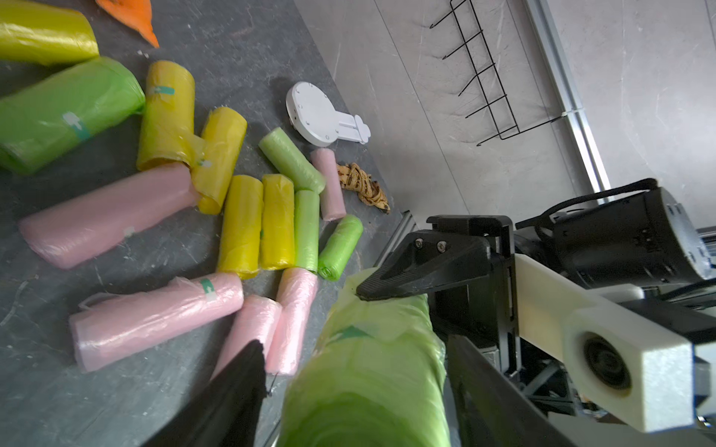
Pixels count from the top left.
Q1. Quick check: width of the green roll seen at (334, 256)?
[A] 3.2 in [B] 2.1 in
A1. B

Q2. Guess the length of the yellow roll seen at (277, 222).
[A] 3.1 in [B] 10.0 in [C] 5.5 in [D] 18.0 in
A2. C

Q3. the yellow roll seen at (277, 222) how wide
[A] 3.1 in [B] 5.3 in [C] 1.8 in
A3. C

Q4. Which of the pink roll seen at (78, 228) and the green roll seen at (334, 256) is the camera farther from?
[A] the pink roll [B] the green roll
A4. B

